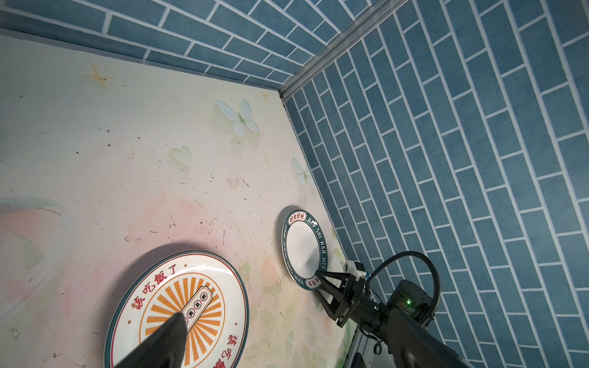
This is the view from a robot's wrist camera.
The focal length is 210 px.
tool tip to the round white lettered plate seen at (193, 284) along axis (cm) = 15.9
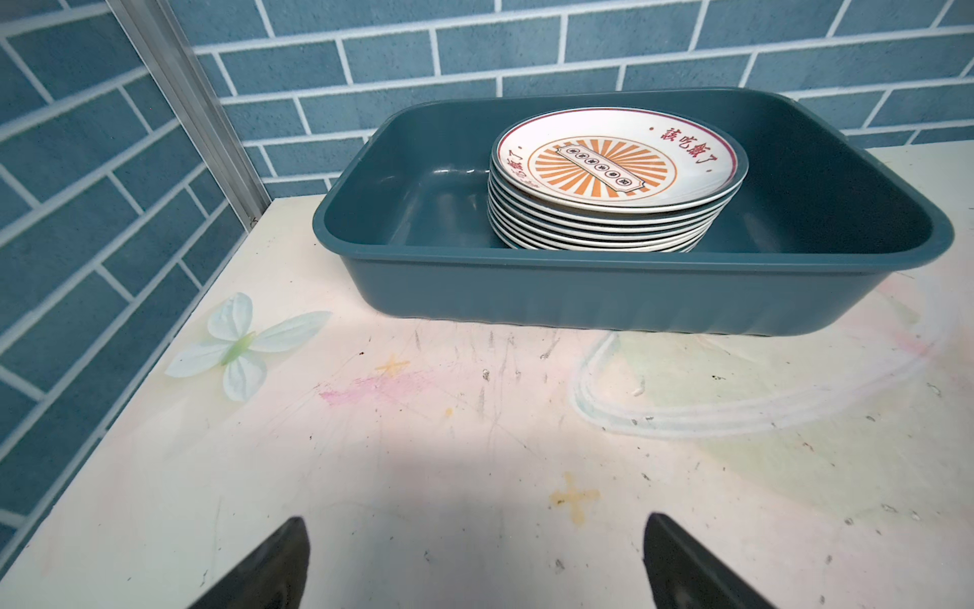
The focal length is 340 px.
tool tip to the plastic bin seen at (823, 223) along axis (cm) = 18.4
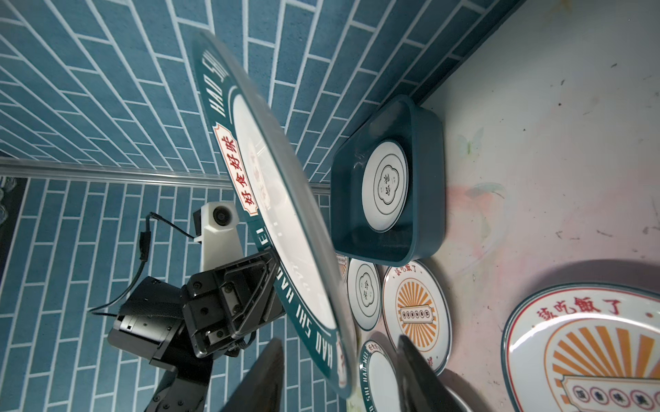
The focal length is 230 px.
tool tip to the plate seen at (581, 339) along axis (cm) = 7.6
